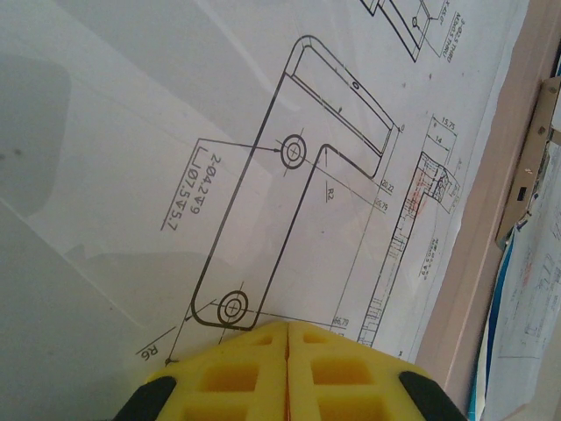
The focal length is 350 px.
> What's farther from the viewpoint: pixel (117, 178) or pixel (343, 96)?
Pixel (343, 96) is further away.
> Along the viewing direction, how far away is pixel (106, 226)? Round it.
Somewhere near 6cm.
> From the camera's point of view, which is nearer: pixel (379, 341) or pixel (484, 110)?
Pixel (379, 341) is the nearer one.
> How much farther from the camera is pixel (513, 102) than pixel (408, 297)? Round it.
The gap is 4cm.
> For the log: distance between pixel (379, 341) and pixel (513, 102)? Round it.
Close to 14cm.
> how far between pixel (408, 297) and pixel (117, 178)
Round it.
It's about 12cm.
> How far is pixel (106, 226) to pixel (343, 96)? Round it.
I'd say 7cm.
